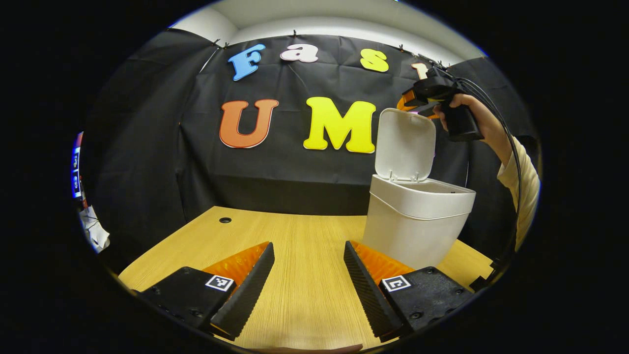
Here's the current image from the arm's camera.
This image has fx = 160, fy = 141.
Which object has the greater depth, the white bin near 418,231 or pixel 368,147?
Pixel 368,147
Compute the norm of the vector from pixel 368,147 to the white bin near 418,231. No need to be exact.
~24 in
Camera-to-wooden table near 295,236 range? No need to be exact.
~21 in
What depth would a depth sensor at the camera report for pixel 249,135? No need to be exact.
~27 in
